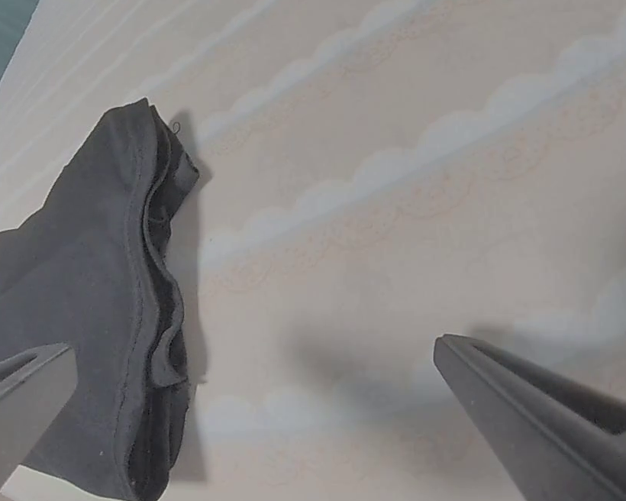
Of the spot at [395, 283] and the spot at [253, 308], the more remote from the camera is the spot at [253, 308].
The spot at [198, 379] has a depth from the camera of 16.5 cm.
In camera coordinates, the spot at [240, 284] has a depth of 17.0 cm.
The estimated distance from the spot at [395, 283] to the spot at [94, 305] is 14.8 cm.
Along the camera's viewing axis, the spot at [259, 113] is 19.3 cm out.
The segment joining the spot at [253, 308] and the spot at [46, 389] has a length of 9.2 cm.
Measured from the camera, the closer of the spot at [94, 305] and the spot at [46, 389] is the spot at [46, 389].
